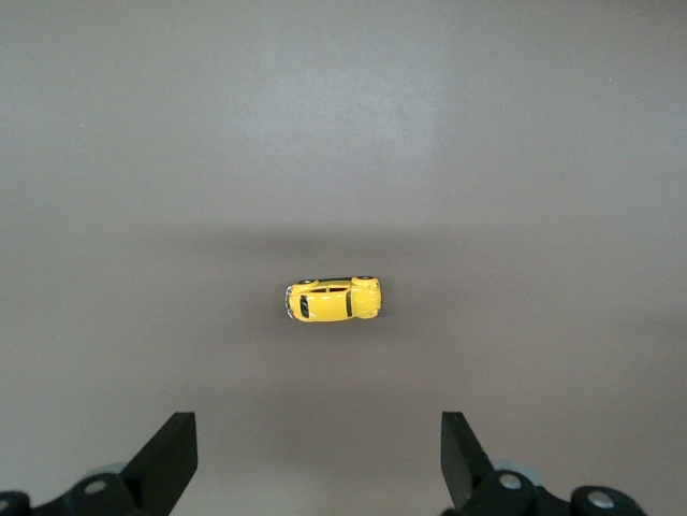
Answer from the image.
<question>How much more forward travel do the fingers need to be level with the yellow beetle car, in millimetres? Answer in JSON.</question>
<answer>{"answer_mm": 294}</answer>
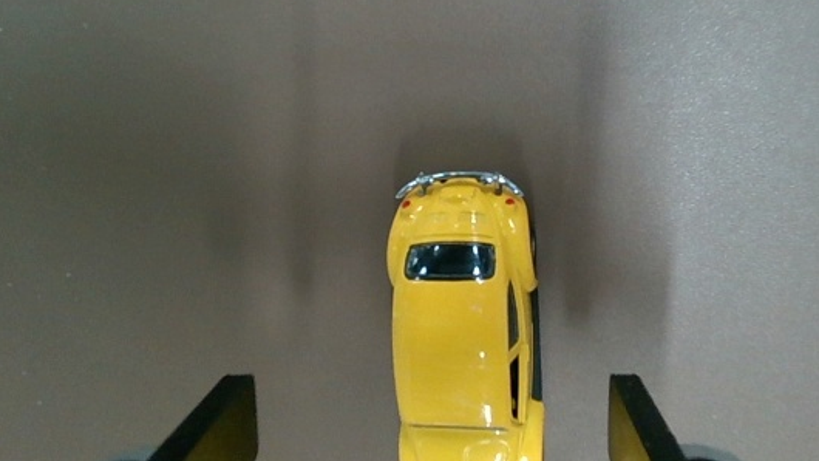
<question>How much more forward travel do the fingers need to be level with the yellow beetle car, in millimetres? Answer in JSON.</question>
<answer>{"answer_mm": 11}</answer>
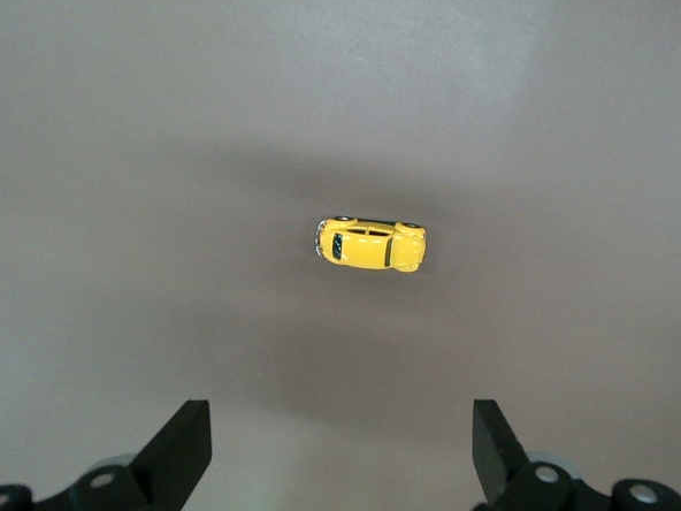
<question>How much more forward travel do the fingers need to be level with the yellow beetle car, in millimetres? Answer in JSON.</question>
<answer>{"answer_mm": 265}</answer>
